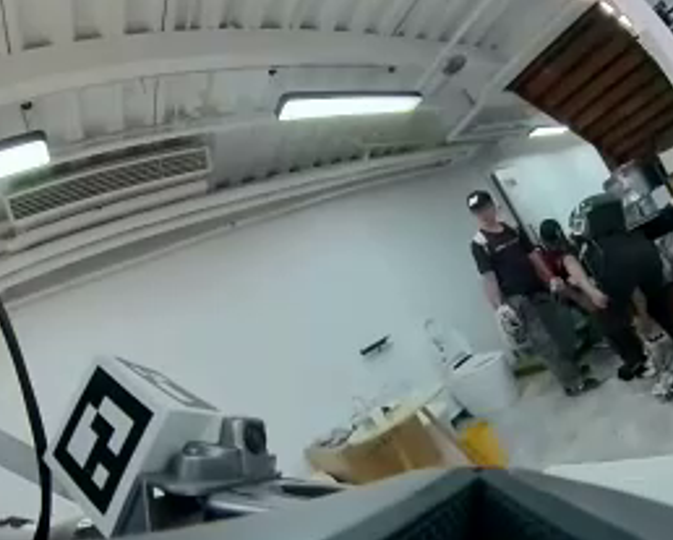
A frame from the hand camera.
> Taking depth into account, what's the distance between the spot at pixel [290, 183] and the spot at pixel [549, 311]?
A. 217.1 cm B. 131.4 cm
A
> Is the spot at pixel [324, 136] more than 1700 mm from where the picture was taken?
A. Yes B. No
A
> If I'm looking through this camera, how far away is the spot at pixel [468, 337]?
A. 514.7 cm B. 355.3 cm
B
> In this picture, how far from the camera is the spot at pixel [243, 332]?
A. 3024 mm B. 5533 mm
A
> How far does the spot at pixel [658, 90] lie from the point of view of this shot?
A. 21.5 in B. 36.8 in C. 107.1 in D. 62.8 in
C
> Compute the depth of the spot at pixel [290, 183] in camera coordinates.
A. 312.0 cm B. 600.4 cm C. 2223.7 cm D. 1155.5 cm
A
